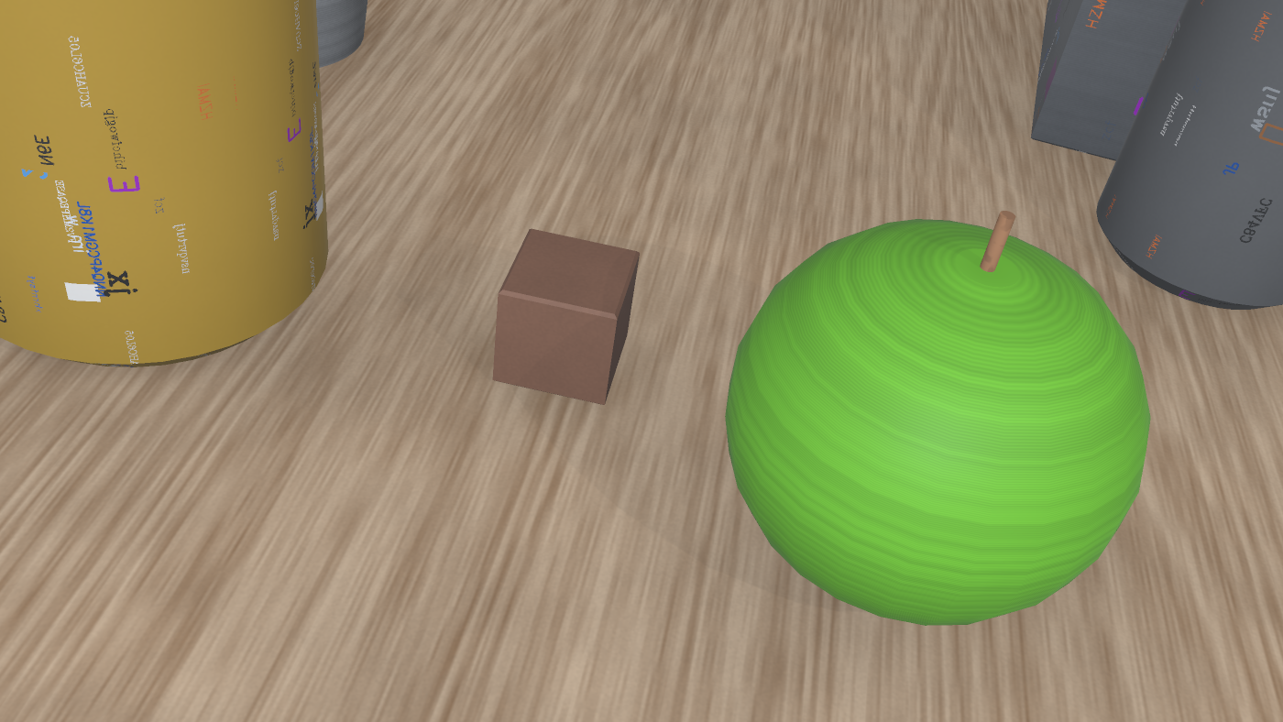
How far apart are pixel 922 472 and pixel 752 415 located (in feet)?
0.104

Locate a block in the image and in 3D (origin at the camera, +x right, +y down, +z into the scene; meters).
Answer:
(564, 315), at (-0.016, -0.009, 0.243)

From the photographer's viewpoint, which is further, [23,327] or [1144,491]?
[1144,491]

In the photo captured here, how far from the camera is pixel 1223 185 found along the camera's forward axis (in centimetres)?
29.2

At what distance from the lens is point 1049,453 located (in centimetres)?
18.0

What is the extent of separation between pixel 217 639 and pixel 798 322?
11.0 centimetres

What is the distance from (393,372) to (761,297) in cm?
9.3

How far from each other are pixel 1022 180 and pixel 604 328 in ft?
0.567

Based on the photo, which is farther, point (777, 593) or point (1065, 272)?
point (777, 593)

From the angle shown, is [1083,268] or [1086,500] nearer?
[1086,500]

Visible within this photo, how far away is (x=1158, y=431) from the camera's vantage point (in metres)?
0.274

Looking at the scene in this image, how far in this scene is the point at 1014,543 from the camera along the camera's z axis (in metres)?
0.184

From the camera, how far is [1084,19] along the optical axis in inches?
13.81

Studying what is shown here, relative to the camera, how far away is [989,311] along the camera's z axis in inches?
7.33

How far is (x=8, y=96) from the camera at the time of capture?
0.659 feet

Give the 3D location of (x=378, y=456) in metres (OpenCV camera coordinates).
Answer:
(-0.052, 0.019, 0.237)

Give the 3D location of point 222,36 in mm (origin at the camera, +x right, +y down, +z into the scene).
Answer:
(-73, -56, 208)

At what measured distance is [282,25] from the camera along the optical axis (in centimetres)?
21.9
